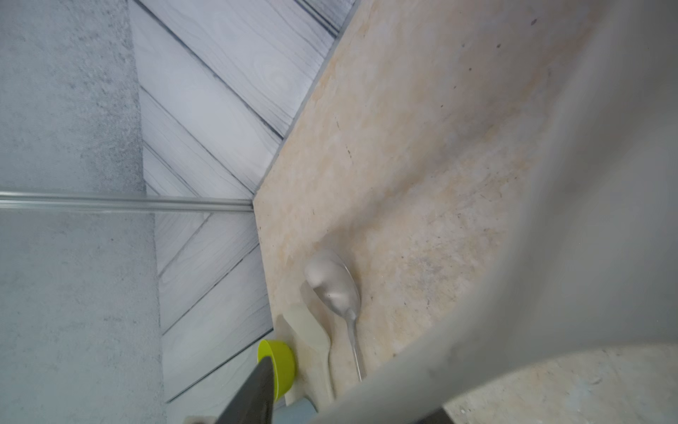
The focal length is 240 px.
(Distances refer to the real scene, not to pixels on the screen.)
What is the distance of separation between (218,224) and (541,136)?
0.676 meters

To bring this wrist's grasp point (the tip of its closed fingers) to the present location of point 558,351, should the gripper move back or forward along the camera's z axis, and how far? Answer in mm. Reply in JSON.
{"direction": "forward", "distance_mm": 70}

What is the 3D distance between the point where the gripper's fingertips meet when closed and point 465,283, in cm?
17.1

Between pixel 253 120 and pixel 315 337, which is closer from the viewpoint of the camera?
pixel 315 337

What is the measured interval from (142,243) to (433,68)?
0.671m

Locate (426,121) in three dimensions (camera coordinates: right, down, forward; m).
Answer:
(0.096, -0.102, 0.249)

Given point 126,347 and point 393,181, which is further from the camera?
point 126,347

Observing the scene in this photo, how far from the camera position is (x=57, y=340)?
44.2 cm

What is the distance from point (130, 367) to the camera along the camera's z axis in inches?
19.29

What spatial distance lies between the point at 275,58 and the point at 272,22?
47 mm

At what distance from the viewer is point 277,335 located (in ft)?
1.812

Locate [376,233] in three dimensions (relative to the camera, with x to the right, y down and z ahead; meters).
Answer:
(0.054, 0.010, 0.305)

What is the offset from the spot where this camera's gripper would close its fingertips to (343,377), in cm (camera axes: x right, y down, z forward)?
(1.3, 16.3, 26.3)

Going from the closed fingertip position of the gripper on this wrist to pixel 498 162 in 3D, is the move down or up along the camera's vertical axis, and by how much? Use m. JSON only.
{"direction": "up", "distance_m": 0.099}

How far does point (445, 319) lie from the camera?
232mm

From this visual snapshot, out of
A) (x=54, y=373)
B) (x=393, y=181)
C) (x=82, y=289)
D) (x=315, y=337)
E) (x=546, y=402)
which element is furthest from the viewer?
(x=82, y=289)

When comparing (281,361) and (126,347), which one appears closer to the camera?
(281,361)

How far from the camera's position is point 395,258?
282mm

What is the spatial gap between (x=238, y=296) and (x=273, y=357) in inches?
8.75

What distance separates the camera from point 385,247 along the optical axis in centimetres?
29.3

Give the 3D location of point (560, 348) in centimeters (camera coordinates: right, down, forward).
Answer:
(15.6, 7.9, 16.4)

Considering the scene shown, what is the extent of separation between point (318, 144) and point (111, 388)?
596 mm

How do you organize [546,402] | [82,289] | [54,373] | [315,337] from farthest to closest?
[82,289] > [54,373] > [315,337] > [546,402]

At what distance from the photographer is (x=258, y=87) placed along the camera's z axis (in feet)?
1.380

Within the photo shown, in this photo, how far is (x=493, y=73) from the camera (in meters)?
0.200

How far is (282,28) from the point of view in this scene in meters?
0.352

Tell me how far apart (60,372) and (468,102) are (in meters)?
0.749
